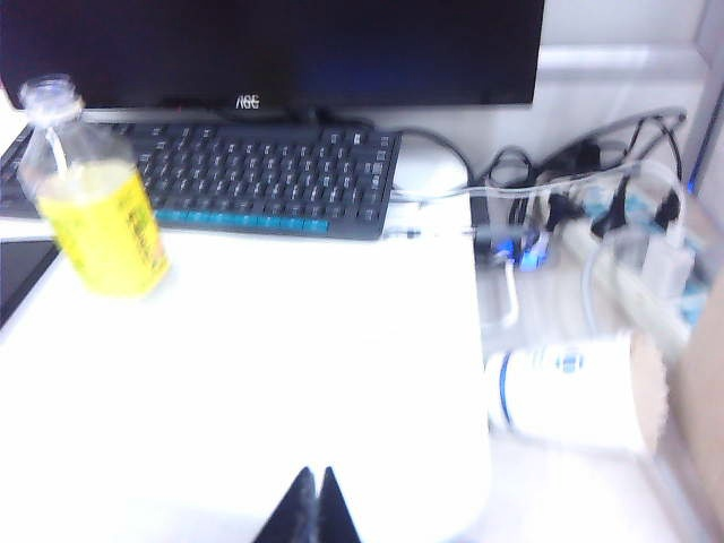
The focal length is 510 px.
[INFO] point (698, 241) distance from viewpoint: 45.2 centimeters
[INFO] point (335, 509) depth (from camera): 8.1 centimeters
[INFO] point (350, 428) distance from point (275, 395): 5.6 centimeters
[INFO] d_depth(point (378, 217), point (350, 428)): 15.0 centimeters
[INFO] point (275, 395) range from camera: 33.0 centimeters
